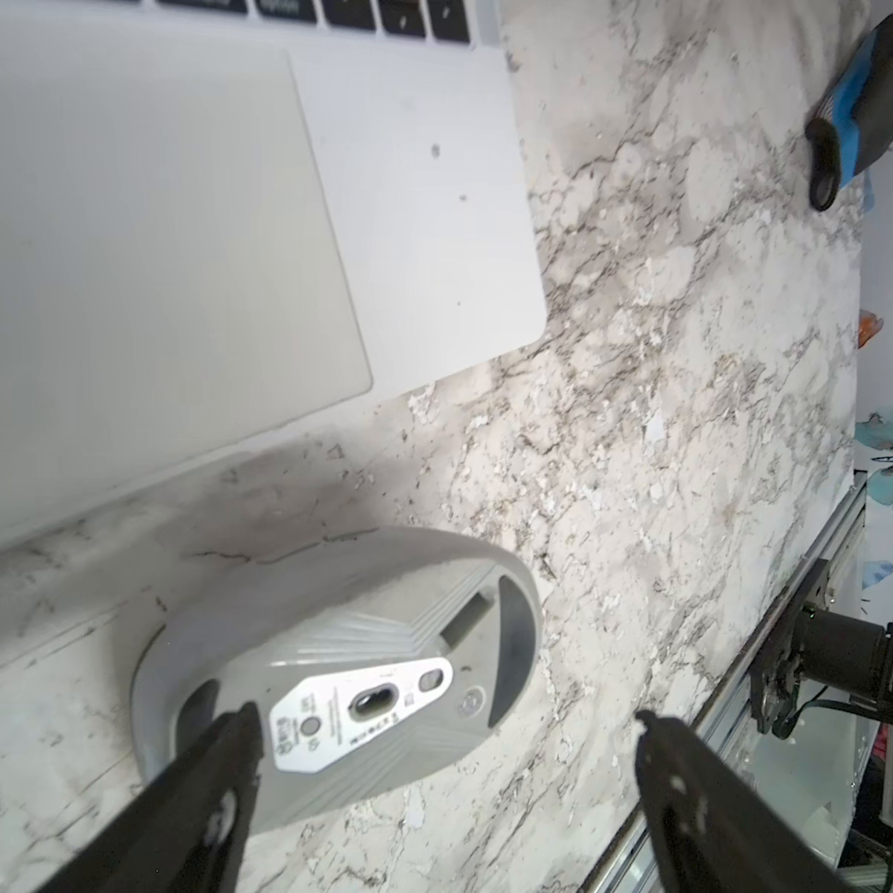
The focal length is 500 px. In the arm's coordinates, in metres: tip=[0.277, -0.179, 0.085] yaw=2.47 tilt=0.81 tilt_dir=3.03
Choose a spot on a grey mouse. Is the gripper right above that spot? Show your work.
Grey mouse: pixel (343, 680)
Spot straight below the gripper: (367, 681)
Gap right in the image ≈ -0.005 m
Gap up in the image ≈ 0.001 m
Image right, in the arm's axes = (cos(yaw), sin(yaw)) = (cos(2.47), sin(2.47)) = (-0.783, 0.622)
Image up, in the arm's axes = (-sin(yaw), cos(yaw)) = (-0.622, -0.783)
Move = gap right * image right + gap up * image up = -0.005 * (-0.783, 0.622) + 0.001 * (-0.622, -0.783) = (0.003, -0.004) m
Target = tip + move = (0.277, -0.179) + (0.003, -0.004) = (0.280, -0.183) m
Distance to move = sqrt(0.003^2 + (-0.004)^2) = 0.005 m
Lined up (within 0.02 m)? 0.005 < 0.02, so yes
